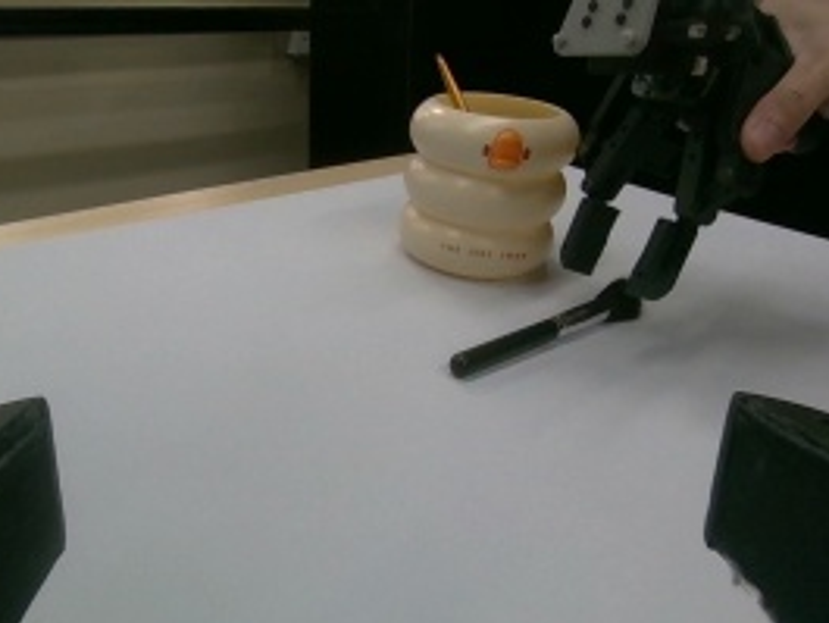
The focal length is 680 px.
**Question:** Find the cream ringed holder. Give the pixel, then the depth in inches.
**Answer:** x=486, y=189, 15.7 inches

